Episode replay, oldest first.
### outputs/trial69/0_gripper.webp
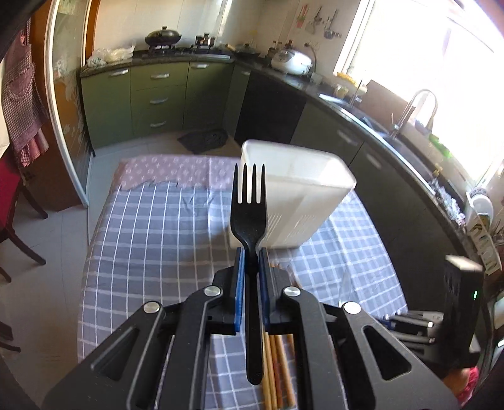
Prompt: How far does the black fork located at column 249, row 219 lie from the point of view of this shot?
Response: 13.4 centimetres.

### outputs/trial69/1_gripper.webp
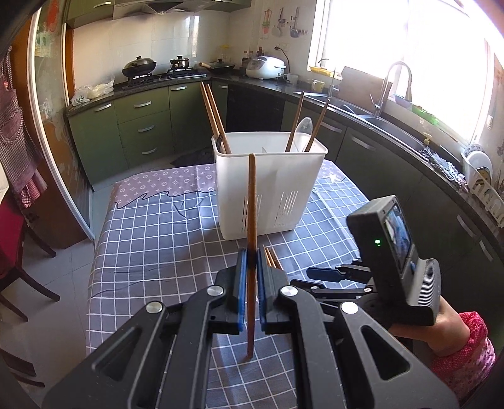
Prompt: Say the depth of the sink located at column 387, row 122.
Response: 87.8 centimetres.

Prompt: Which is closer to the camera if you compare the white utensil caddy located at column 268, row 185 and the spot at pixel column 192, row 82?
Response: The white utensil caddy located at column 268, row 185.

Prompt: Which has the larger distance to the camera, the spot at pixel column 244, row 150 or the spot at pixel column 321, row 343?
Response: The spot at pixel column 244, row 150.

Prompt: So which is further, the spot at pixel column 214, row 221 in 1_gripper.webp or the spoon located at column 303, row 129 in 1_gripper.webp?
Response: The spot at pixel column 214, row 221 in 1_gripper.webp.

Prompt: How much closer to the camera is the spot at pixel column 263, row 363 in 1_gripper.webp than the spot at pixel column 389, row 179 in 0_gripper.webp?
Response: 48.6 centimetres.

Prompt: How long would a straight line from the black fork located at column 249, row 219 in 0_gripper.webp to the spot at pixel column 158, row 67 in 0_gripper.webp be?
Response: 155.8 centimetres.

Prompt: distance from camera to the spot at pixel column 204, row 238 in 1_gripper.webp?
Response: 31.0 centimetres.

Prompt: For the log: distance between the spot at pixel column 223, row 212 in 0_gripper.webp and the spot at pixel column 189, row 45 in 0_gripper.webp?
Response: 191.0 centimetres.

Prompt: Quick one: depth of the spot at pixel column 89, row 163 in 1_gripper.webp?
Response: 118.2 centimetres.

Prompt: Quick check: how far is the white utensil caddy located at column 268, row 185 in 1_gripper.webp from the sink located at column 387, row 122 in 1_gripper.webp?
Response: 113.3 centimetres.

